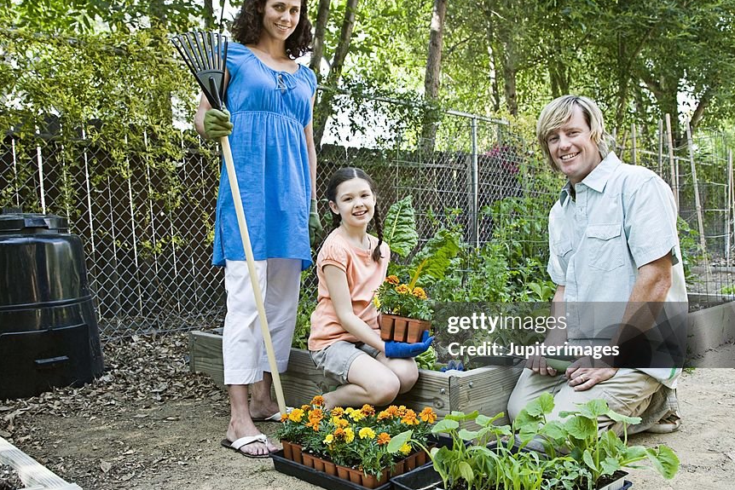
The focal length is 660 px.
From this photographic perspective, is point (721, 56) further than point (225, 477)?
Yes

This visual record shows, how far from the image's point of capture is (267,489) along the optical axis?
2.05m

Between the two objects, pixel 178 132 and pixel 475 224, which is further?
pixel 475 224

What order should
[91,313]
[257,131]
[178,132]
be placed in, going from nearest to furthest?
[257,131] → [91,313] → [178,132]

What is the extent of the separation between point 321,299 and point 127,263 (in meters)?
2.25

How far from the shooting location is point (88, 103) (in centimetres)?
375

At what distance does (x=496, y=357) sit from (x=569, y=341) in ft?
1.31

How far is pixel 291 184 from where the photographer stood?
103 inches

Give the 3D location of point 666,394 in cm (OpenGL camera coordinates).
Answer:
(113, -57, -254)

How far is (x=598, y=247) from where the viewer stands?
2.41m

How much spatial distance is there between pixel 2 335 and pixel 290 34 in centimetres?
183

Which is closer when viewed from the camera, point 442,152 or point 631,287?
point 631,287

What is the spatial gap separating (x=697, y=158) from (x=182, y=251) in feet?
18.7

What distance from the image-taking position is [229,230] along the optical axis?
99.3 inches

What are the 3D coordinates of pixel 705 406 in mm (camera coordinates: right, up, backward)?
(1506, -718, -3003)

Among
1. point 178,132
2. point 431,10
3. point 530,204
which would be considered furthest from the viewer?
point 431,10

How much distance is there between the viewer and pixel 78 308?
3.13 m

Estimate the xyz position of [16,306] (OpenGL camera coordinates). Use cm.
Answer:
(-158, -28, -294)

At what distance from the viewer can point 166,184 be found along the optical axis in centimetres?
435

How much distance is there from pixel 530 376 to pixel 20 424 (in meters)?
2.06

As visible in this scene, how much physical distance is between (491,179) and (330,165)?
6.62 ft

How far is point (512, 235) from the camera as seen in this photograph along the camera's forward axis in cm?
537

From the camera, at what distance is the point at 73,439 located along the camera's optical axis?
2573 mm
